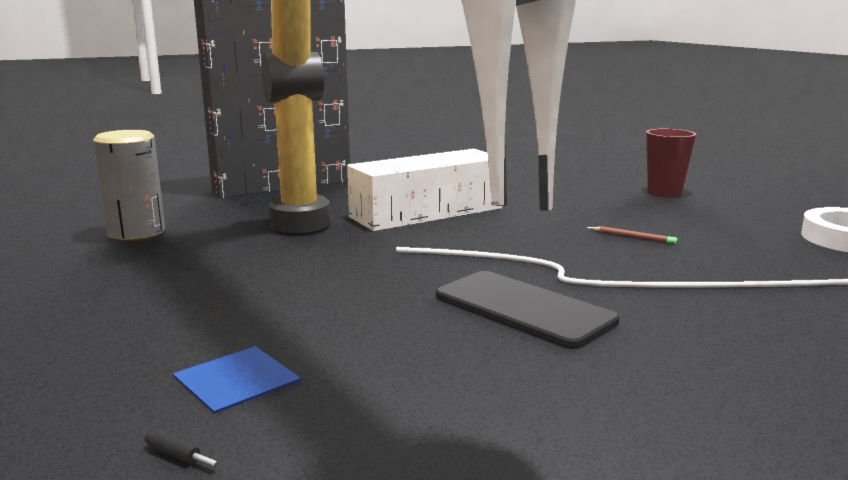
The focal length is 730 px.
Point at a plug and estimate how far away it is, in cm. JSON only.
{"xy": [177, 449], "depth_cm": 45.0}
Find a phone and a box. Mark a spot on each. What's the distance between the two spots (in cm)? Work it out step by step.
Phone: pixel (529, 308), depth ≈ 65.5 cm
Box: pixel (419, 189), depth ≈ 91.4 cm
Gap in the image plane ≈ 16.0 cm
Depth gap = 91.4 - 65.5 = 25.9 cm
Straight-line distance = √(gap in the image plane² + depth gap²) = √(16.0² + 25.9²) = 30.4 cm
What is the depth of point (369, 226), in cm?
90.4
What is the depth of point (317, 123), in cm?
108.3
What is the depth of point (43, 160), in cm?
128.5
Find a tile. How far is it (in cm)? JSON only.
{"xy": [235, 378], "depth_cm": 54.8}
